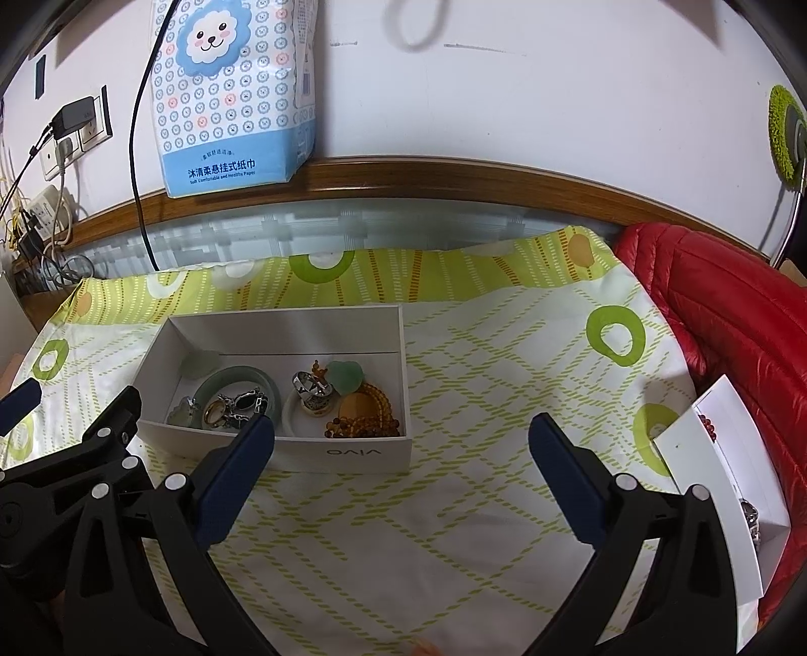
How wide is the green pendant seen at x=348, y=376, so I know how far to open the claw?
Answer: approx. 25 millimetres
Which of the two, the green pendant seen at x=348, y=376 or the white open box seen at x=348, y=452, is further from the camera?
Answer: the green pendant
